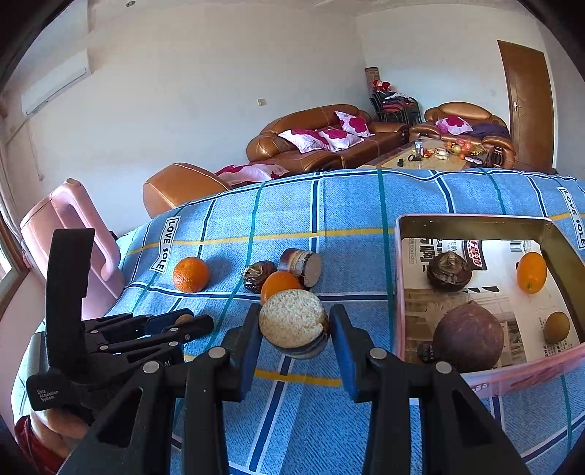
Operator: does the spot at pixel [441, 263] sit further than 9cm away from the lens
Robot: yes
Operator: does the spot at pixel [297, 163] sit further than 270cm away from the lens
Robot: no
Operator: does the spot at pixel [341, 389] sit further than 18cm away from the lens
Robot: no
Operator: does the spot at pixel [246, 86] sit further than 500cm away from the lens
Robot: no
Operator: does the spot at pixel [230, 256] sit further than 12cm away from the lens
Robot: yes
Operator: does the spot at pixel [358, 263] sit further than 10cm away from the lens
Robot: yes
